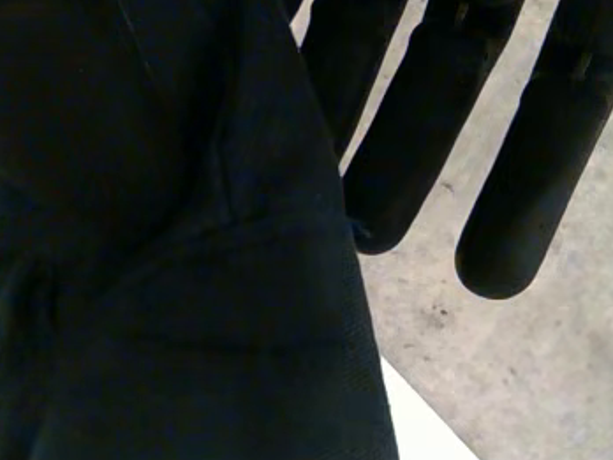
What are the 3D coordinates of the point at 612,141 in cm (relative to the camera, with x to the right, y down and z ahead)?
(25.1, -7.2, 58.4)

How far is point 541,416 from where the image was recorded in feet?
2.067

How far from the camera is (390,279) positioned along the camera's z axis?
69.2 cm

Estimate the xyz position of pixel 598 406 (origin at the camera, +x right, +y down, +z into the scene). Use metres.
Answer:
(0.254, 0.154, 0.606)

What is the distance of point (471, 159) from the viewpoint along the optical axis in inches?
25.25

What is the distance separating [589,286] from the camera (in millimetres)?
602

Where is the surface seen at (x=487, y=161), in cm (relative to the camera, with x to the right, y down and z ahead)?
(16.1, -6.1, 63.4)

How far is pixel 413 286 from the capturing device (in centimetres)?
68.0

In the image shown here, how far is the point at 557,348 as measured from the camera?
2.031ft

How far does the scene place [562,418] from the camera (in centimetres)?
62.2

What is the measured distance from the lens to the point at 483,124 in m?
0.633

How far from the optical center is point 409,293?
0.682m
